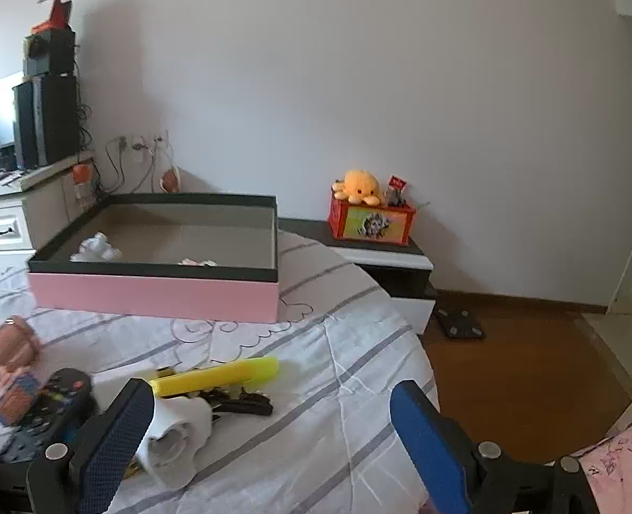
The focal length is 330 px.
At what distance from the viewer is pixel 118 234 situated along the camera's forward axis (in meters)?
0.432

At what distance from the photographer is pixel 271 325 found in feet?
1.015

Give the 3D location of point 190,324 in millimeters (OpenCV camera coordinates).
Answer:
(-119, 63, 292)

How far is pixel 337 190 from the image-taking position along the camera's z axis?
4.248ft

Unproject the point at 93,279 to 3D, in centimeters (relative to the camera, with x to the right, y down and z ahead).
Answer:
(-21.6, 1.6, 26.7)

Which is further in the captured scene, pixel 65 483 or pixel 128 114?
pixel 128 114

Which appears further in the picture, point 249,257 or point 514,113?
point 514,113

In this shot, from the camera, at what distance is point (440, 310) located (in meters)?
1.670

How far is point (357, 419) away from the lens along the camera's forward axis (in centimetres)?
22.0

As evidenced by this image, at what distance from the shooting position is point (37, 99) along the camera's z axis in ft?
2.517

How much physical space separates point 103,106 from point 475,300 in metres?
2.199

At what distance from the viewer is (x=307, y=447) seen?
192 mm

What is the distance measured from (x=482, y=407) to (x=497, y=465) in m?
1.348

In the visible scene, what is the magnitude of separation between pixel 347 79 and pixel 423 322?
3.508 ft

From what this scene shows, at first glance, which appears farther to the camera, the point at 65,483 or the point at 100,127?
the point at 100,127

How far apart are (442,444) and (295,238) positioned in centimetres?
43.3

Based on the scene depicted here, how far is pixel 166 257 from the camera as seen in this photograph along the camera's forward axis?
0.390 m
